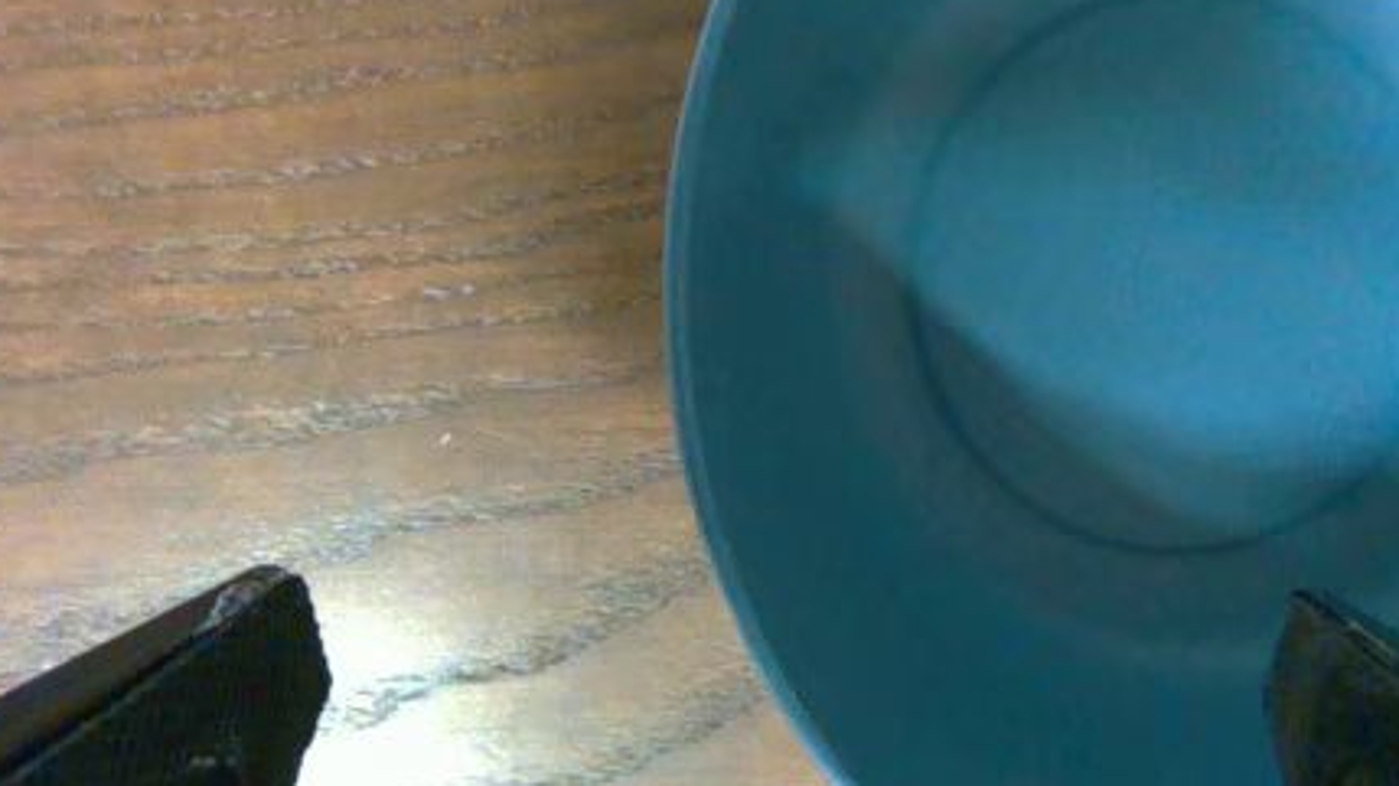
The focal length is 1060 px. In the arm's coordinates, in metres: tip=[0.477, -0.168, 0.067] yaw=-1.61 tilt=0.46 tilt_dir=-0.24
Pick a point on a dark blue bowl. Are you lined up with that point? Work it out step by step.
Dark blue bowl: pixel (1250, 265)
Where the gripper would land: (766, 631)
Error right in the image ≈ 0.085 m
Error up in the image ≈ 0.039 m
Image right, in the arm's axes = (cos(yaw), sin(yaw)) = (cos(-1.61), sin(-1.61)) = (-0.039, -0.999)
Image up, in the arm's axes = (-sin(yaw), cos(yaw)) = (0.999, -0.039)
Move = error right · image right + error up · image up = 0.085 · (-0.039, -0.999) + 0.039 · (0.999, -0.039) = (0.036, -0.086) m
New position = tip + move = (0.477, -0.168) + (0.036, -0.086) = (0.513, -0.254) m
Length of the move = √(0.036² + (-0.086)²) = 0.093 m
Lined up (within 0.02 m)? 0.093 ≥ 0.02, so no
